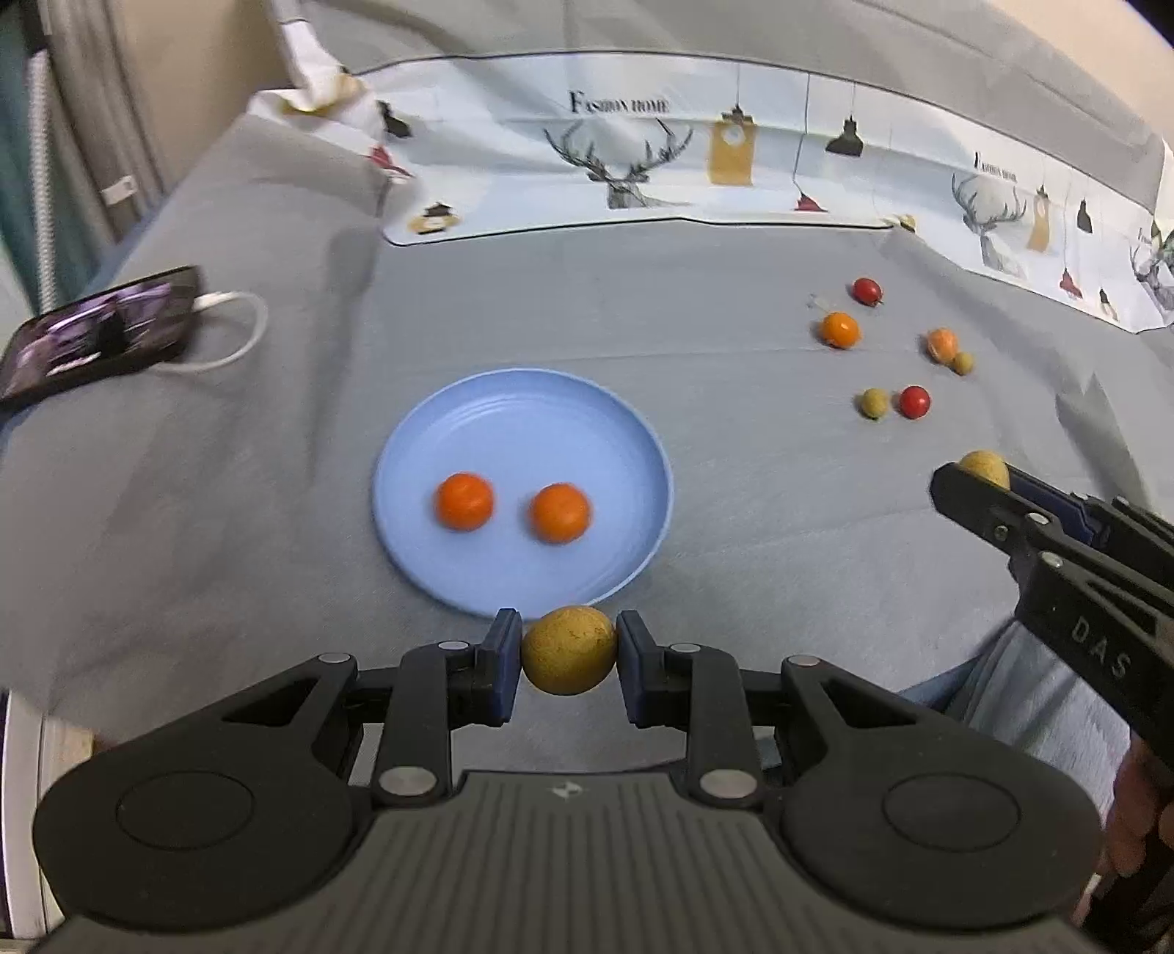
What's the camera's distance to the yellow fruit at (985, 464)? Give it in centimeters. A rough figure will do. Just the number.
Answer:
16
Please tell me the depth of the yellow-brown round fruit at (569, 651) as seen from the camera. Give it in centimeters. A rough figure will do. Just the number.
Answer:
13
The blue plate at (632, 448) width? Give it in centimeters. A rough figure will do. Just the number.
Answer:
20
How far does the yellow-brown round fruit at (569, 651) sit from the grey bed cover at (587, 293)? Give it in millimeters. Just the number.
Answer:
444
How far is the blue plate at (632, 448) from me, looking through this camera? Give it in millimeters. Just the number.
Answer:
391
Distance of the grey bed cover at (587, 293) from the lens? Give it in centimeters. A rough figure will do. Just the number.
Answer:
51
